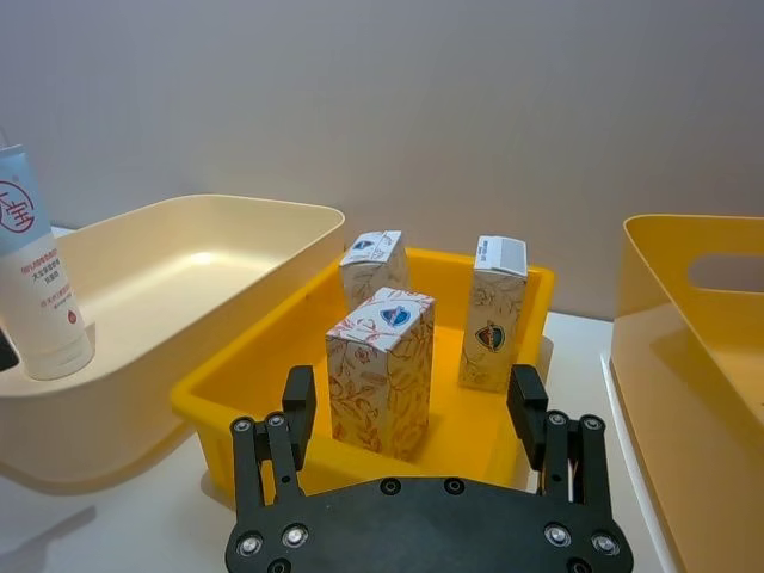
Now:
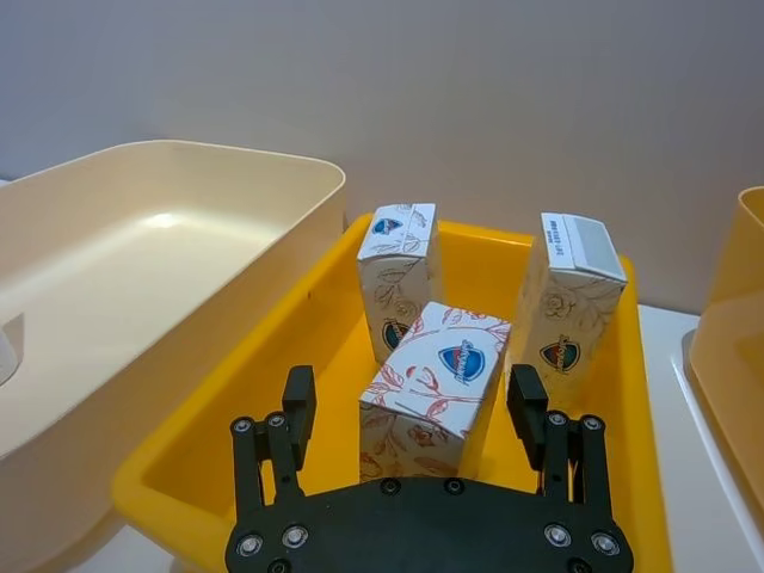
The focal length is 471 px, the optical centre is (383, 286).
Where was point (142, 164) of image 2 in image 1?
[188, 212]
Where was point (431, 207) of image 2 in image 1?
[398, 233]
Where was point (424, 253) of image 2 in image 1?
[385, 260]
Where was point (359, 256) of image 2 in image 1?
[341, 263]
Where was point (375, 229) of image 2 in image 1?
[355, 247]
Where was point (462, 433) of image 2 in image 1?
[385, 351]
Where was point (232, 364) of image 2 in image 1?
[249, 335]
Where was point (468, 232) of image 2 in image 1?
[434, 255]
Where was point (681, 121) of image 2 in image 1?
[594, 169]
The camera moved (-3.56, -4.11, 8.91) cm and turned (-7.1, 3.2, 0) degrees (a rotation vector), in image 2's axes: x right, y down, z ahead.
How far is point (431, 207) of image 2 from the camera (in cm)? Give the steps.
In image 1: (398, 233)
Lens distortion: small
Without the rotation = (398, 233) rotated by (7.1, -3.2, 0) degrees = (372, 173)
Shift in x = 372 − 431 = -59 px
Pixels from centre = 372 − 383 = -11 px
Depth = (focal length × move right − pixels from centre × move ahead) ÷ shift = (471 × (-3.56) − (-11) × 8.91) ÷ (-59) = (-1676.76 − (-98.01)) ÷ (-59) = -1578.75 ÷ (-59) = 26.8 cm
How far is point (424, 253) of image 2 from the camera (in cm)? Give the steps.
In image 1: (385, 260)
Lens distortion: small
Without the rotation = (385, 260) rotated by (7.1, -3.2, 0) degrees = (358, 201)
Shift in x = 358 − 424 = -66 px
Pixels from centre = 358 − 383 = -25 px
Depth = (focal length × move right − pixels from centre × move ahead) ÷ shift = (471 × (-3.56) − (-25) × 8.91) ÷ (-66) = (-1676.76 − (-222.75)) ÷ (-66) = -1454.01 ÷ (-66) = 22.0 cm
